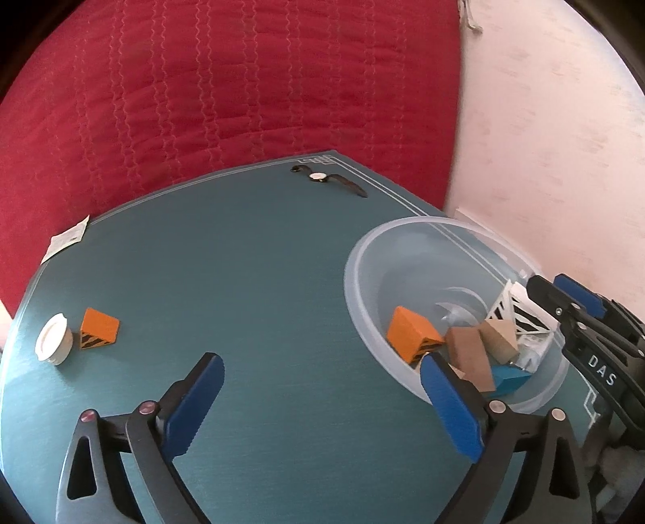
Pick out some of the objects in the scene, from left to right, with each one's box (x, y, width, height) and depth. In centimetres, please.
wristwatch: [291, 164, 77, 34], 41.7 cm
clear plastic bowl: [344, 216, 225, 197], 24.6 cm
orange block: [387, 306, 57, 58], 14.9 cm
brown wooden block: [445, 327, 50, 66], 15.6 cm
brown wooden block: [479, 319, 40, 45], 15.2 cm
blue block: [491, 365, 41, 32], 12.6 cm
white plastic triangular part: [510, 282, 49, 52], 15.5 cm

